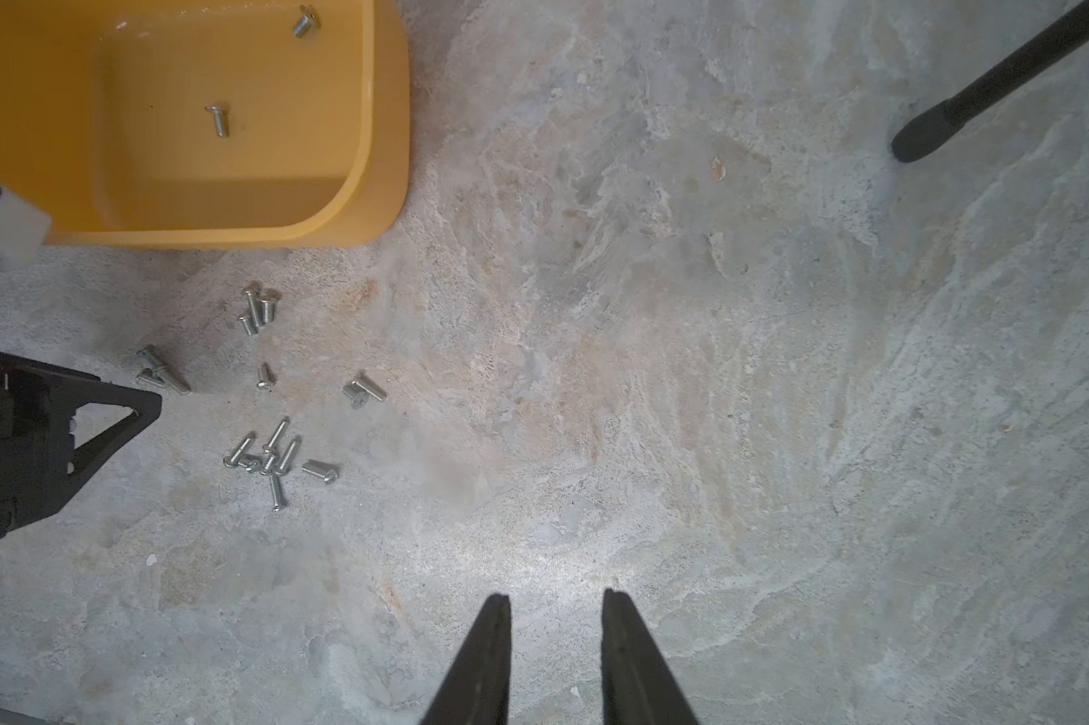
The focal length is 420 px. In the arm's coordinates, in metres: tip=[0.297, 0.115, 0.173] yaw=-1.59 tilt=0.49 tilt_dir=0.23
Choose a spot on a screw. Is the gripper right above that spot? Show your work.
Screw: pixel (308, 21)
Spot straight below the gripper: (594, 462)
Gap right in the image ≈ -0.172 m
Gap up in the image ≈ 0.249 m
Image right, in the arm's axes = (cos(yaw), sin(yaw)) = (cos(-1.59), sin(-1.59)) = (-0.019, -1.000)
Image up, in the arm's axes = (-sin(yaw), cos(yaw)) = (1.000, -0.019)
Move = gap right × image right + gap up × image up = -0.172 × (-0.019, -1.000) + 0.249 × (1.000, -0.019) = (0.252, 0.167) m
Goal = tip + move = (0.297, 0.115) + (0.252, 0.167) = (0.549, 0.282) m
Length of the move = √(0.252² + 0.167²) = 0.302 m
Lined up (within 0.02 m)? 0.302 ≥ 0.02, so no
